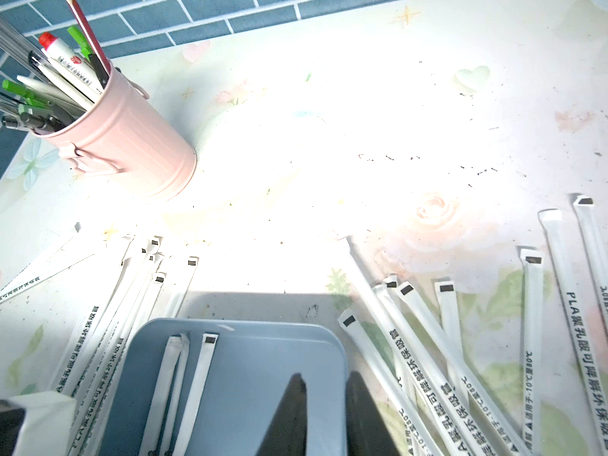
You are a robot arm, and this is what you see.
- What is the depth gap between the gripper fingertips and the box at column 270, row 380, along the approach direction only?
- About 83 millimeters along the axis.
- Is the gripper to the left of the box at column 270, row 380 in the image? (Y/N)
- N
